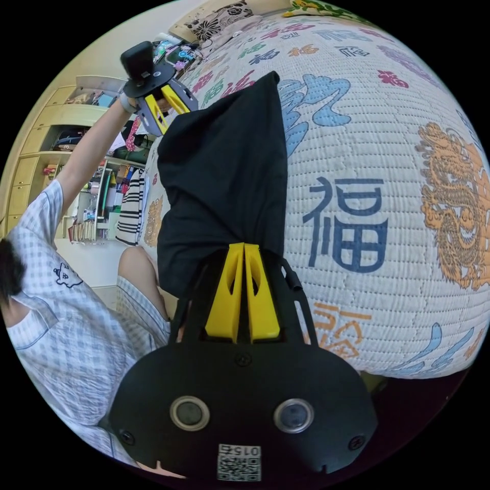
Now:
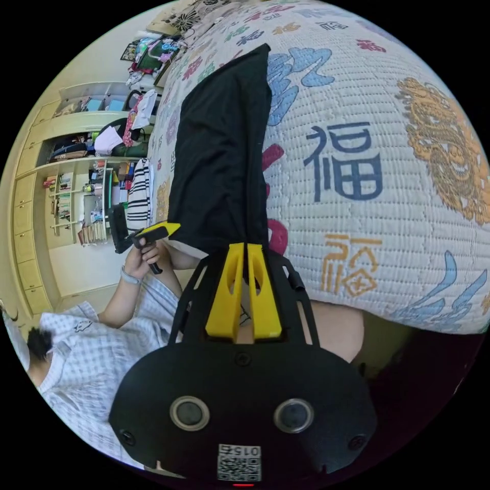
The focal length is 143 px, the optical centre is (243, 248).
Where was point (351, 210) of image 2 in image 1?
[346, 282]
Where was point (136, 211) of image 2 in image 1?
[126, 221]
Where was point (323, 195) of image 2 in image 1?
[319, 260]
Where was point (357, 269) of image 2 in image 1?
[342, 340]
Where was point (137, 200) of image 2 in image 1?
[128, 211]
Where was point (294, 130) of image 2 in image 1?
[297, 178]
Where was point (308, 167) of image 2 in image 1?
[306, 224]
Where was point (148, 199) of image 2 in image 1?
[140, 212]
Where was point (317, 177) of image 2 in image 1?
[315, 238]
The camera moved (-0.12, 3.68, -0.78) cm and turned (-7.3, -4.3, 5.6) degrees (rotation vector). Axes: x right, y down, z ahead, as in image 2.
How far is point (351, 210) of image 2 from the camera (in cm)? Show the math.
Match in image 1: (346, 282)
Lens distortion: too large to triangulate
Depth ≈ 9.4 cm
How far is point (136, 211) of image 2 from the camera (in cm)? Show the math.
Match in image 1: (126, 221)
Lens distortion: too large to triangulate
Depth ≈ 52.0 cm
